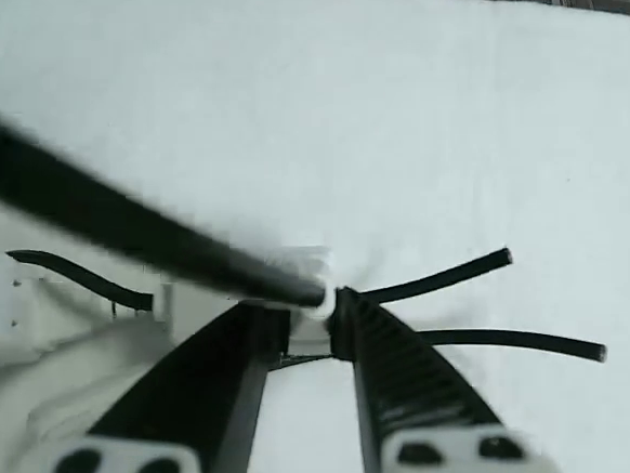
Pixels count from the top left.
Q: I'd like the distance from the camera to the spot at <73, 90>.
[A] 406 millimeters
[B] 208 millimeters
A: B
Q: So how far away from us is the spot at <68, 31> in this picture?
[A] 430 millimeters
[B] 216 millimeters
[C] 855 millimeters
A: B
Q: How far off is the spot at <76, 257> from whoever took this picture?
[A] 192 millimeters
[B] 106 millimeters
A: A
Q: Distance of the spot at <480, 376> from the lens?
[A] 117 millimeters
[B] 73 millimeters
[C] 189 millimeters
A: C
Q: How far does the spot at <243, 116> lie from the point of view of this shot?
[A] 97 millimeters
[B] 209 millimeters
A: B
